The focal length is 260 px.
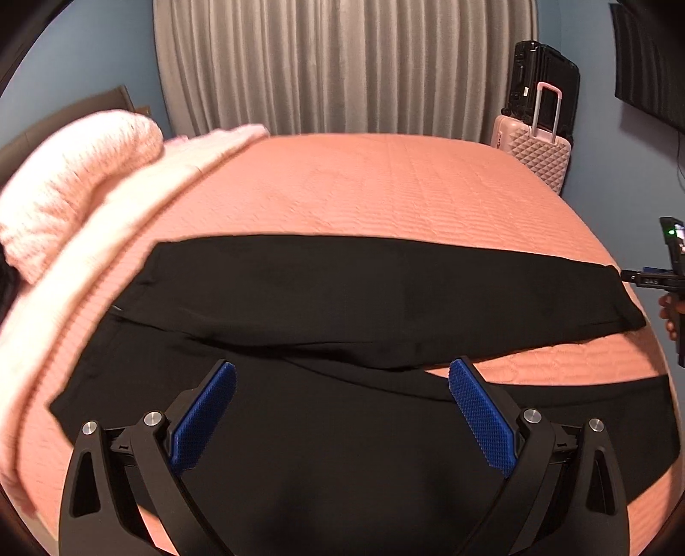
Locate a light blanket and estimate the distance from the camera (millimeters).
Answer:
[141, 205], 523 millimeters

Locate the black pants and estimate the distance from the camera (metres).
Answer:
(342, 300), 0.323 metres

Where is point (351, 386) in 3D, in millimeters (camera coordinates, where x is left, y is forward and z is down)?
(-8, 243, 96)

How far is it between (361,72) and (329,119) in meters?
0.347

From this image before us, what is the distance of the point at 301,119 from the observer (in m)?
1.378

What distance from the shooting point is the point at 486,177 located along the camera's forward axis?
643mm

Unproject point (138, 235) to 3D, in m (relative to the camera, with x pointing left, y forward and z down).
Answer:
(0.494, 0.489, -0.124)

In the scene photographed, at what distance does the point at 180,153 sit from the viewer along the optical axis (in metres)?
0.838

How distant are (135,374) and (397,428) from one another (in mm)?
306

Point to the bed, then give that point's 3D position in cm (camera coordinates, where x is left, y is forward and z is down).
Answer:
(385, 187), at (-9.5, 56.5, -22.5)

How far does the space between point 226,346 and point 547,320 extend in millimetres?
413

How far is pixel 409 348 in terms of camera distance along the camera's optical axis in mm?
268

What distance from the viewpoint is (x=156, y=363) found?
0.253m

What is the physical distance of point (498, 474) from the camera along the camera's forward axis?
0.163 metres

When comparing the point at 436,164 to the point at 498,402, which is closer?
the point at 498,402

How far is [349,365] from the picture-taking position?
25.7 cm

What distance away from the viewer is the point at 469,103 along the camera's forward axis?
3.639ft

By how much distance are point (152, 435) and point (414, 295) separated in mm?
310

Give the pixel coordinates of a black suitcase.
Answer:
(562,74)

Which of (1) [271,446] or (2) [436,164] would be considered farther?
(2) [436,164]

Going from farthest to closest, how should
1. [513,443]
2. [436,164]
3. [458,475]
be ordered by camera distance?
1. [436,164]
2. [458,475]
3. [513,443]

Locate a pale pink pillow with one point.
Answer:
(76, 171)
